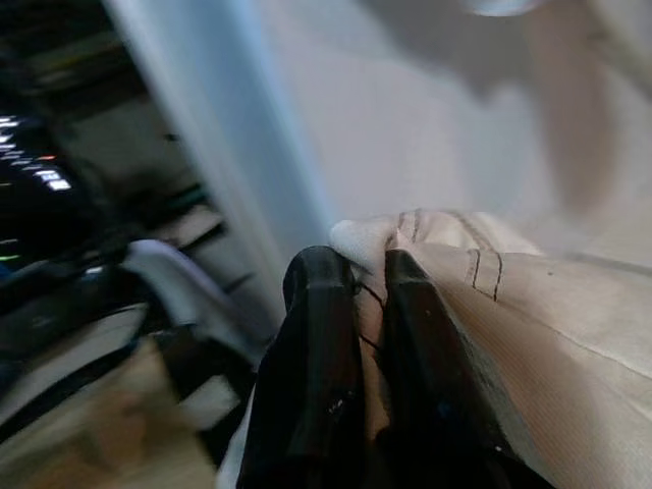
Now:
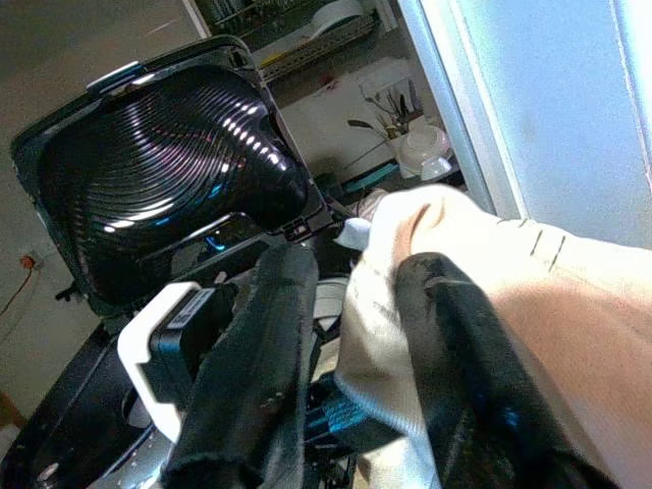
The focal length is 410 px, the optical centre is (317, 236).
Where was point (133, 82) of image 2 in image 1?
out of view
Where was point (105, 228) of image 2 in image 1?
out of view
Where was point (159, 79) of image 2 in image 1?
out of view
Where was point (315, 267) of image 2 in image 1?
on the gripper
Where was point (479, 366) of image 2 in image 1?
on the gripper
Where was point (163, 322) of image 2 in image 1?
out of view
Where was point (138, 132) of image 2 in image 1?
out of view
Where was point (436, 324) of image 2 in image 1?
on the gripper
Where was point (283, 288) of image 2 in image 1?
on the gripper
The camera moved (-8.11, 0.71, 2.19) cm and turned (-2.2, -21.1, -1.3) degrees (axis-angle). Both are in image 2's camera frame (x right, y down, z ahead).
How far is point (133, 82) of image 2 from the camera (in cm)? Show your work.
In image 1: out of view, so can't triangulate
Depth ≈ 69.6 cm
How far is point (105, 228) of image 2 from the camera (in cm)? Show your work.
In image 1: out of view, so can't triangulate
Depth ≈ 73.2 cm
